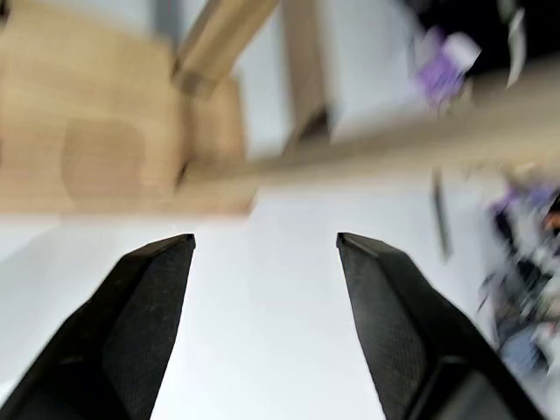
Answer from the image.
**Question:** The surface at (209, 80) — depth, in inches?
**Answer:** 8.5 in

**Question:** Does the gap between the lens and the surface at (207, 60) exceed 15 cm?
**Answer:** yep

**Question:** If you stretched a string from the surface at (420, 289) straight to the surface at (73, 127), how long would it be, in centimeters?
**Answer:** 19.6 cm

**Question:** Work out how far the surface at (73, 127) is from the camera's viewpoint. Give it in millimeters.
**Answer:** 158 mm

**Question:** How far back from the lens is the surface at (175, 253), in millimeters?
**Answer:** 86 mm

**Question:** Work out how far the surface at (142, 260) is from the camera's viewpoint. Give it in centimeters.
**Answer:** 7.0 cm

